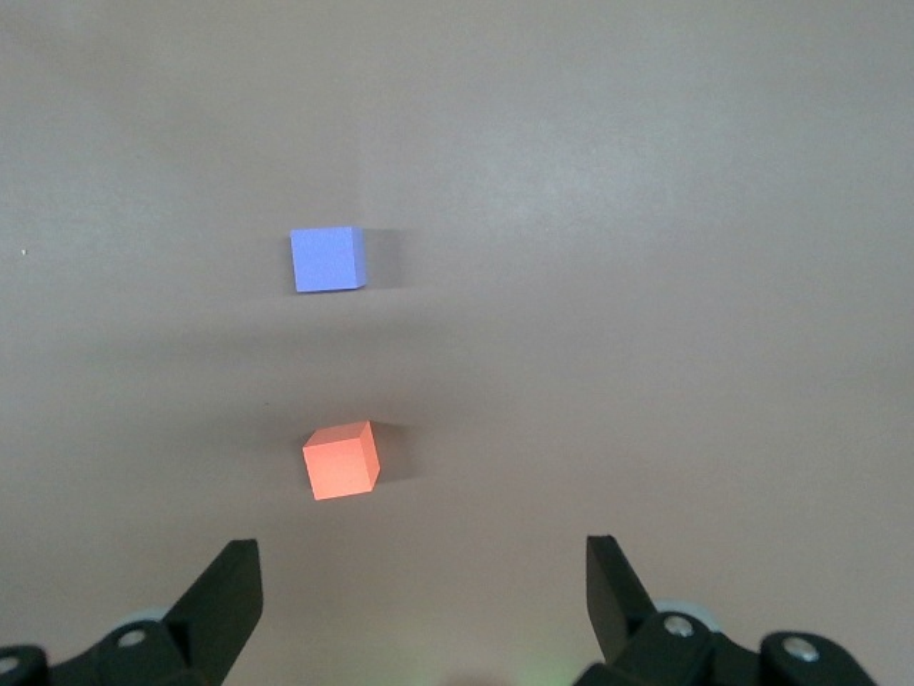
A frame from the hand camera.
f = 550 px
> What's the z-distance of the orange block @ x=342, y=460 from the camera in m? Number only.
0.574
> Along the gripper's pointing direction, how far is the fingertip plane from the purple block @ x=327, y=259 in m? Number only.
0.384
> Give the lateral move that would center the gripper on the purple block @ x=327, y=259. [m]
left by 0.114
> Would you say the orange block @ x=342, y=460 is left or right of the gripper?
left
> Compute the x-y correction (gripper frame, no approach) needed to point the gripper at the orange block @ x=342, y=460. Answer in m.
left by 0.109; down by 0.107
